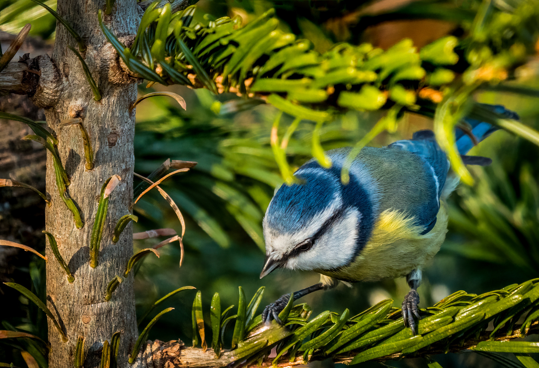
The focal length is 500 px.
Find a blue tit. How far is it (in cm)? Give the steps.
Location: (368, 214)
Opposite edges: (260, 277), (517, 118)
Apparent size = √((517 - 260)² + (277 - 118)²) = 302 px
Physical size ≈ 9.8 cm
Depth = focal length · physical size / apparent size = 500 · 9.8 / 302 = 16.2 cm
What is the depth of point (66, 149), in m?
0.095
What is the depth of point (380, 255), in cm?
16.0
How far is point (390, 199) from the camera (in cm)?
17.0
